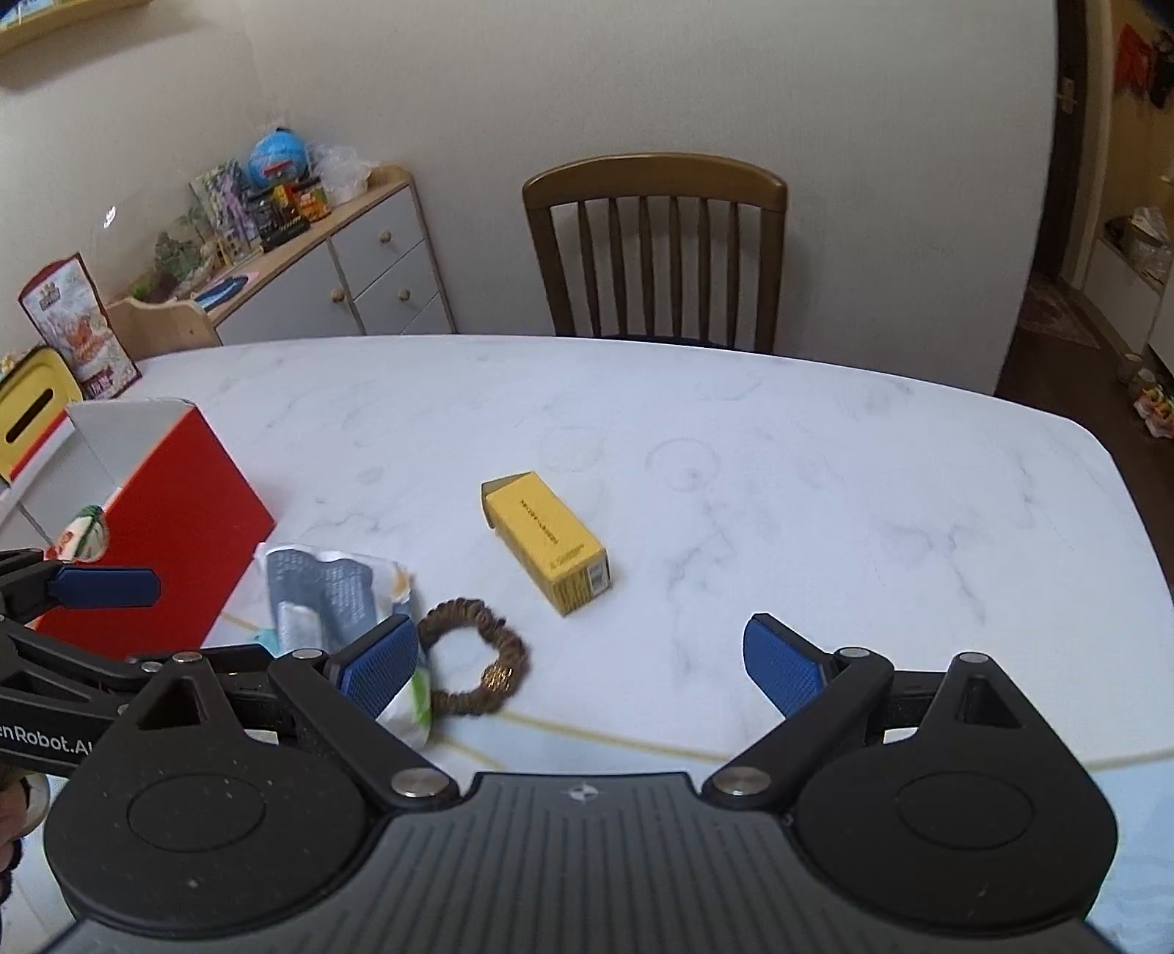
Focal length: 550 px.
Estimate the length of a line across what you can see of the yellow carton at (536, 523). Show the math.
True size ≈ 8.2 cm
Edge pixels: (501, 477), (595, 599)
Size in pixels = √((595 - 501)² + (599 - 477)²) = 154 px
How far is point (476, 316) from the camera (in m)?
1.23
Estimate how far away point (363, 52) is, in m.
0.78
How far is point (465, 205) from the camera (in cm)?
102.0
